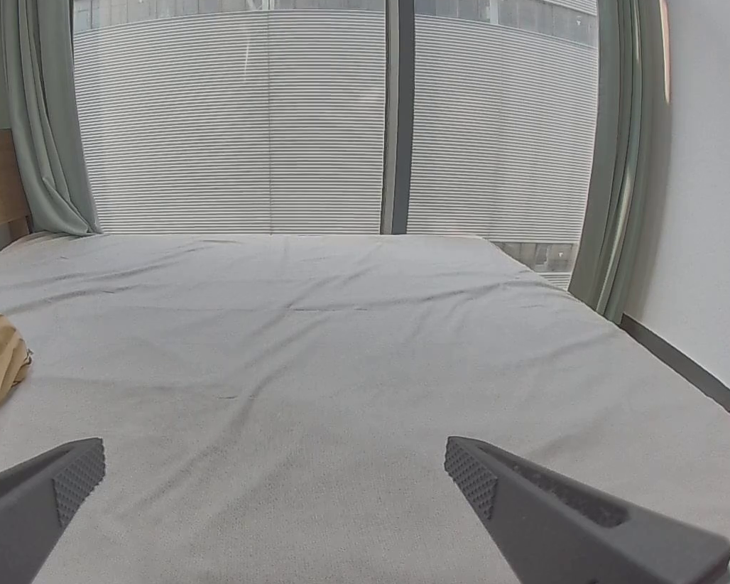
Which one's further back, the spot at [294, 581] or the spot at [436, 310]?
the spot at [436, 310]
The spot at [462, 182] — depth?
59.8 inches
Can you measure the spot at [72, 195] to the spot at [249, 534]?
59.0 inches
Judging from the image, how far is the spot at [436, 310] from the spot at [462, 182]?
33.7 inches
the camera and the spot at [423, 143] less than 110 inches apart? Return a boolean.
true
